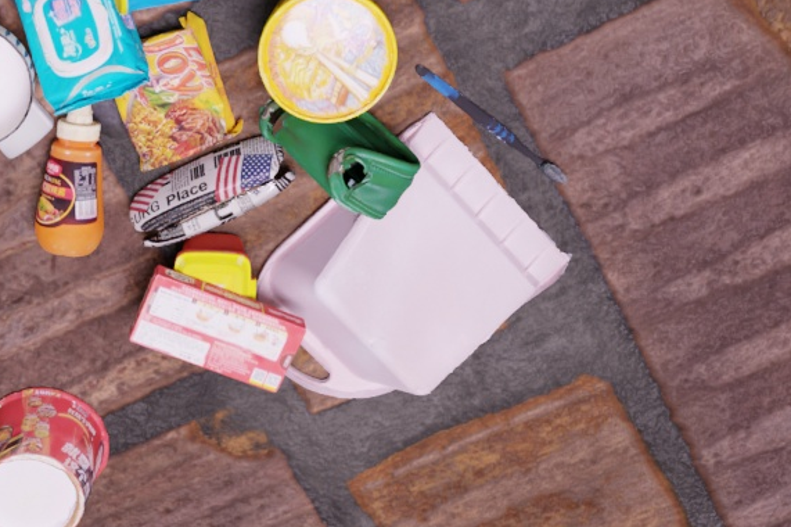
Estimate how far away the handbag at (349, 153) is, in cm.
115.3
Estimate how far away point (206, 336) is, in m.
1.185
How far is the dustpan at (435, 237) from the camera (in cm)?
127.3
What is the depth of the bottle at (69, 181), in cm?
121.5
